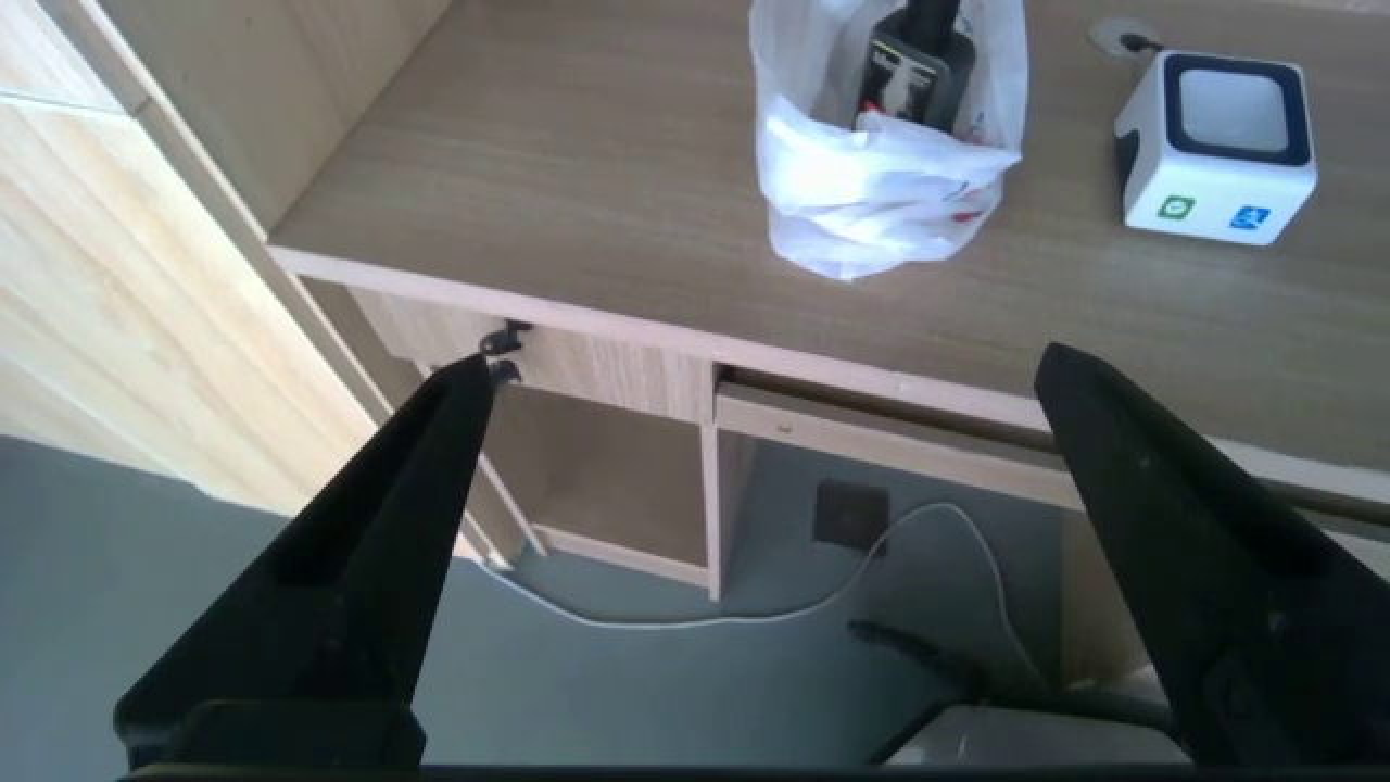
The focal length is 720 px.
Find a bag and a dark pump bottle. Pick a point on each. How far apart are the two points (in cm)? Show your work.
Bag: pixel (880, 192), depth ≈ 39.2 cm
Dark pump bottle: pixel (919, 66), depth ≈ 40.6 cm
Gap in the image plane ≈ 8.1 cm
Depth gap = 40.6 − 39.2 = 1.4 cm
Straight-line distance = √(gap in the image plane² + depth gap²) = √(8.1² + 1.4²) = 8.2 cm
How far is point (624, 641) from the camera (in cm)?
94.6
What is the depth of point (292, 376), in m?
0.589
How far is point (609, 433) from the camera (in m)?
0.983
